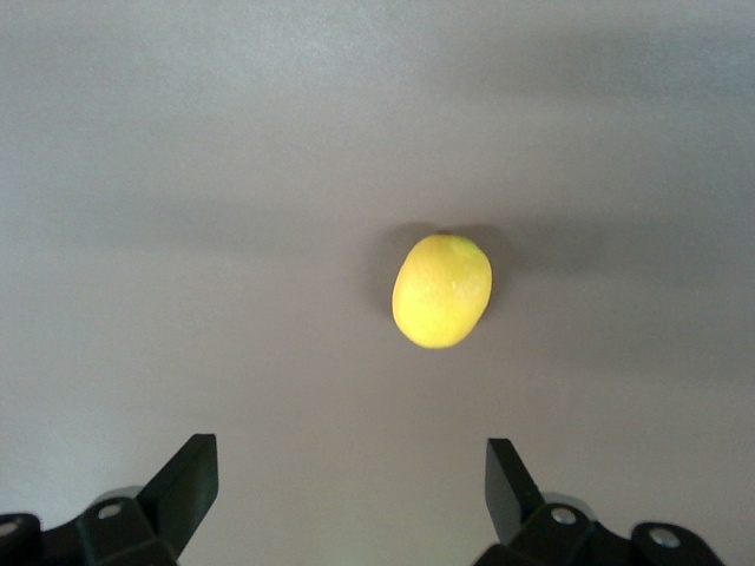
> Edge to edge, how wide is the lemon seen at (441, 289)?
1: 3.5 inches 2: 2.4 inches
2: 2.4 inches
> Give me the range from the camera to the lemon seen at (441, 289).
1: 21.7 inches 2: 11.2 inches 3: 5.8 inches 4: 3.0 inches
2: 11.2 inches
